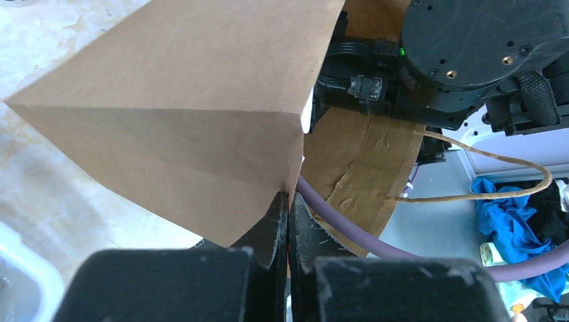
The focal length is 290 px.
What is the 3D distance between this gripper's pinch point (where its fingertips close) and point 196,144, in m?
0.054

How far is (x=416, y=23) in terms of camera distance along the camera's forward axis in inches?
5.18

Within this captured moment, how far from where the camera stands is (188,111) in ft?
0.422

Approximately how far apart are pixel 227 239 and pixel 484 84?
0.517 feet

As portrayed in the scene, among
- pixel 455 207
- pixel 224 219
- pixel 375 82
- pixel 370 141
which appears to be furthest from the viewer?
pixel 455 207

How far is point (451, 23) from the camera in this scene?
12.7 cm

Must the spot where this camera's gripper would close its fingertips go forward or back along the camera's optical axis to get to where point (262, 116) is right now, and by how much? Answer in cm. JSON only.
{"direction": "back", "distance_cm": 4.0}

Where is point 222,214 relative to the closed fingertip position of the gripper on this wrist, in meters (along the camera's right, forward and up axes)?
(-0.039, 0.020, -0.012)

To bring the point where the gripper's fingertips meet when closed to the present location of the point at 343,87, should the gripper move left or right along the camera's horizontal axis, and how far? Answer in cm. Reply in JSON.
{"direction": "right", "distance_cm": 4.0}

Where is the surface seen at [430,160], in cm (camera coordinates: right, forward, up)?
(25.4, 51.9, 0.1)

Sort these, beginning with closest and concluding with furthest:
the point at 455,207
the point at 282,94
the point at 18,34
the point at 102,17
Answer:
the point at 282,94 < the point at 18,34 < the point at 102,17 < the point at 455,207

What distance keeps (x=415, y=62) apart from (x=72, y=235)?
0.368 metres

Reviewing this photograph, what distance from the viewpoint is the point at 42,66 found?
320 millimetres

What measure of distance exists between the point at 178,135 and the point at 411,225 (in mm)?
590

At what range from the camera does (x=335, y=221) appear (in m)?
0.123

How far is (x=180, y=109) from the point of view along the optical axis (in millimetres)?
131

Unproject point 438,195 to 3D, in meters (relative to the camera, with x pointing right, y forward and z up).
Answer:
(0.359, 0.693, -0.083)

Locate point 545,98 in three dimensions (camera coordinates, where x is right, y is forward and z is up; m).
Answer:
(0.153, 0.172, 0.037)

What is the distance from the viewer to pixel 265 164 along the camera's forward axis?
125 mm

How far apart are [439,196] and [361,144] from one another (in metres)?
0.558

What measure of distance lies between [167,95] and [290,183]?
0.073m

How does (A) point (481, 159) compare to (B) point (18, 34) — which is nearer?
(B) point (18, 34)

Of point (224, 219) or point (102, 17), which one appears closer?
point (224, 219)

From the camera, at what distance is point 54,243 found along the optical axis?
0.996 ft

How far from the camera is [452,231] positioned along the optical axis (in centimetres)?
70.0

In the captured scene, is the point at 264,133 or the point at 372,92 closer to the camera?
the point at 264,133

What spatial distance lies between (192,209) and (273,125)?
105mm
